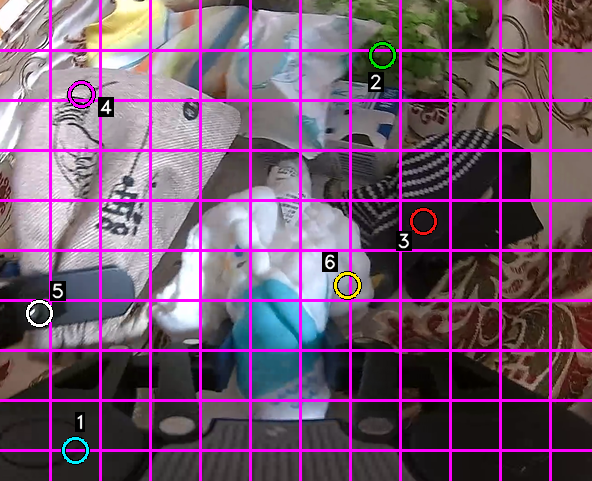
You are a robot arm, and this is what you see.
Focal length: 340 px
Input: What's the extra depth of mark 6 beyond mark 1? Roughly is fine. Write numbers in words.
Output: ninety-two millimetres
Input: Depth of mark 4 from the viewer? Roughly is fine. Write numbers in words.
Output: one hundred nineteen millimetres
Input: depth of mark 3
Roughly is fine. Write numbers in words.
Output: one hundred fifty millimetres
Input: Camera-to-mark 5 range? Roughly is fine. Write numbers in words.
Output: eighty-two millimetres
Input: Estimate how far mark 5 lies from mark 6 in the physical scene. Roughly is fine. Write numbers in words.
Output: one hundred thirteen millimetres
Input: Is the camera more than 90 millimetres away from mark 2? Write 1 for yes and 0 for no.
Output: 1
